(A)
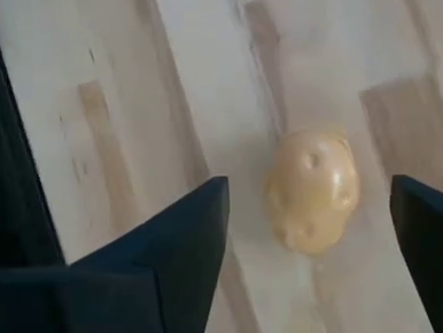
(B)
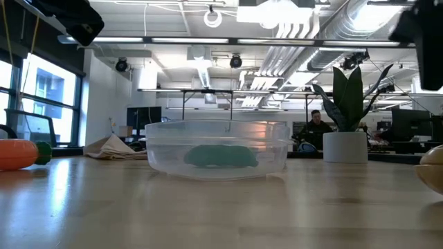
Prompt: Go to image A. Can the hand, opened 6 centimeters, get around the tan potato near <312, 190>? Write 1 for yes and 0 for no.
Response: 1

